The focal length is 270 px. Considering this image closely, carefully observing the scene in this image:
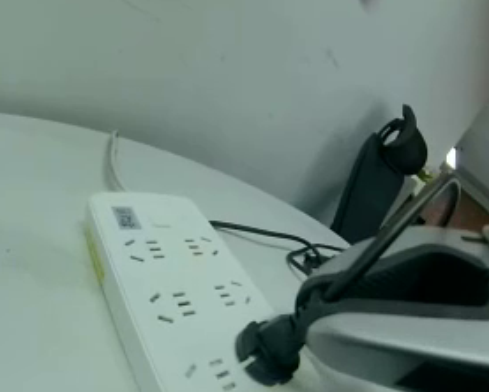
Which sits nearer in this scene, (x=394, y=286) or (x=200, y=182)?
(x=394, y=286)

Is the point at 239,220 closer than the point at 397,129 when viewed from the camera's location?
Yes

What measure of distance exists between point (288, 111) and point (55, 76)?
0.481m

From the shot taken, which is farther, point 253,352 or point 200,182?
point 200,182

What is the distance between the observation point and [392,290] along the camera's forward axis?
0.120 metres

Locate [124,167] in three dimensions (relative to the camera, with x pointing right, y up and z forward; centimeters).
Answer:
(-14.4, 4.0, 31.1)

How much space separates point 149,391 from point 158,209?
0.130m

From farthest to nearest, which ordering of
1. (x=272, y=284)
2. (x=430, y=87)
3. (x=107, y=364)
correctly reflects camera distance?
1. (x=430, y=87)
2. (x=272, y=284)
3. (x=107, y=364)

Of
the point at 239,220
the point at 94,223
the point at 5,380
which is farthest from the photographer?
the point at 239,220

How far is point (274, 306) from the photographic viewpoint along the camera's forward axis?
0.762 feet

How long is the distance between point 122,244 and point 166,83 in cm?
35.5

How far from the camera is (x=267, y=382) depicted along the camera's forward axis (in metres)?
0.114

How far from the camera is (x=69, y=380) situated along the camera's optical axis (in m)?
0.089

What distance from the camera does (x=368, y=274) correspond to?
112 mm

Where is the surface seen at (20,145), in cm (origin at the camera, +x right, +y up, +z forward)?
(-23.3, 6.8, 23.5)

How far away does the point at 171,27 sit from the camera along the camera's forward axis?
1.258ft

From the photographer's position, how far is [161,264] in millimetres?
149

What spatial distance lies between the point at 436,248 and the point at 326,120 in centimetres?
68.3

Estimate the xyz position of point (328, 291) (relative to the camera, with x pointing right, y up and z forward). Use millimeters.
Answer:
(36, -39, 105)

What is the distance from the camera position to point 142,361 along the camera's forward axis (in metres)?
0.105

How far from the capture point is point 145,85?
0.406 meters

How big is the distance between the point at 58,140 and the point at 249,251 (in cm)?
26.5

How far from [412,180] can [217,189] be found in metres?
1.261
